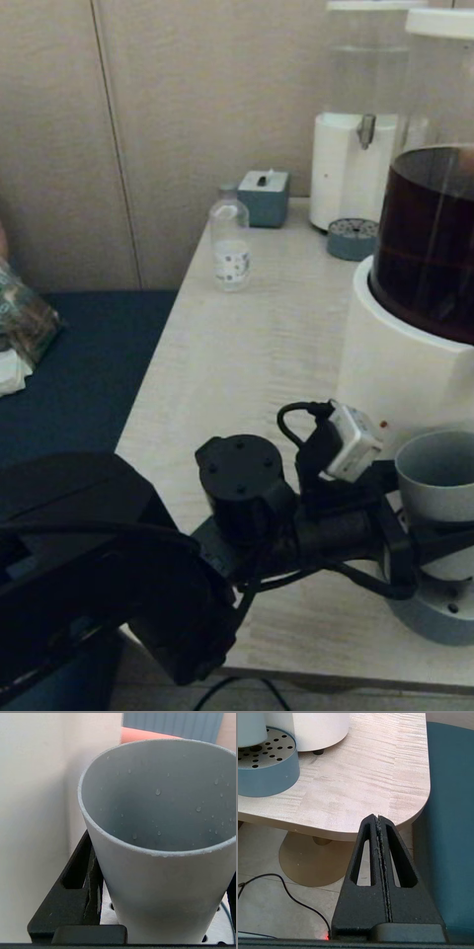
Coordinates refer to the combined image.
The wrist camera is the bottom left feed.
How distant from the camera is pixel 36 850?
119mm

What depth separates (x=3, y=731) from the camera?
88 millimetres

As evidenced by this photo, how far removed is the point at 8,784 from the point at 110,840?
0.184ft

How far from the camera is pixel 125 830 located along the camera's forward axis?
13.8cm

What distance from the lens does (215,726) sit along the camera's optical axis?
0.923m

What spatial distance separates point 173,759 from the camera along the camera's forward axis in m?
0.119

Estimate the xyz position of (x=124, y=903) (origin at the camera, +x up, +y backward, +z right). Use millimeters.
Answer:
(-32, -95, 3)

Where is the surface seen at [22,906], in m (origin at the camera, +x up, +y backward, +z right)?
(-0.044, -0.131, -0.055)

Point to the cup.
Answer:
(170,844)

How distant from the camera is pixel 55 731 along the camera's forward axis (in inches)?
3.97

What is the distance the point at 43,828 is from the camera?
0.116 m

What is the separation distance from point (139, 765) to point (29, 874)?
8.6cm

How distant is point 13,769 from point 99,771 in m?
0.036

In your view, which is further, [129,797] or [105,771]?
[129,797]

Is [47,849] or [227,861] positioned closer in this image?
[227,861]

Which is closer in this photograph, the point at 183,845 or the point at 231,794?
the point at 231,794

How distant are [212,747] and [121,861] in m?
0.077

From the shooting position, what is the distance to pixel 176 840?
14.5cm
